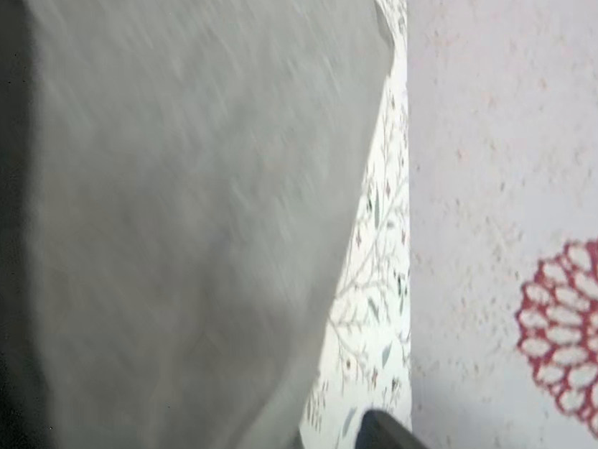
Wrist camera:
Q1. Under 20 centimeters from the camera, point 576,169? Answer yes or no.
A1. No.

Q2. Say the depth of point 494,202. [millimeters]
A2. 561 millimeters.

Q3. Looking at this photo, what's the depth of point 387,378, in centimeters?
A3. 43.9 centimeters.

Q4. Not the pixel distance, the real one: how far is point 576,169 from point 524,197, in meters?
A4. 0.046 meters.

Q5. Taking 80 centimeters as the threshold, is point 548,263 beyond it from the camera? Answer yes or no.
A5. No.

